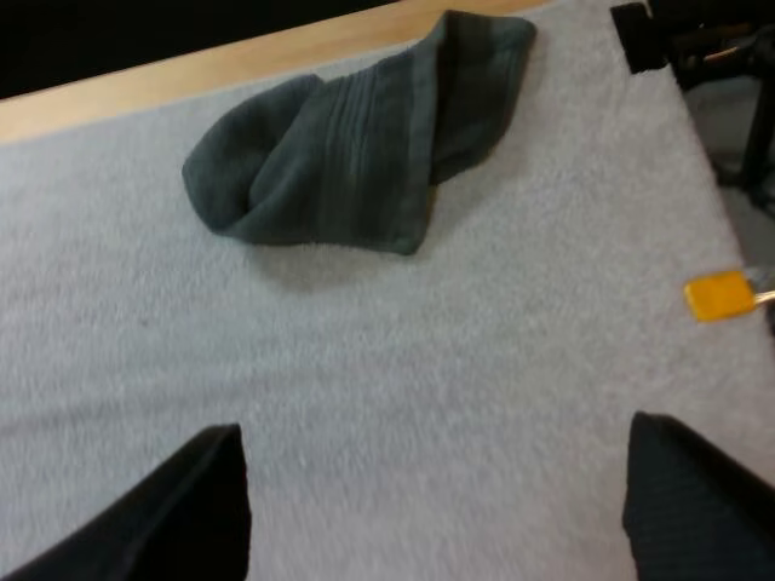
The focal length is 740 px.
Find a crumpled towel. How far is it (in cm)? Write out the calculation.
Position in the image: (352, 145)
Endpoints: (208, 228), (517, 95)
Size in the image = √((517 − 208)² + (228 − 95)²) = 336 px
Physical size ≈ 24.6 cm
Distance = focal length × physical size ÷ size in the image = 740 × 24.6 ÷ 336 = 54.2 cm
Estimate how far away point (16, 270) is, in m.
0.577
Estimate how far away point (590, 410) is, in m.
0.432
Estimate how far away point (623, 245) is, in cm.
48.1
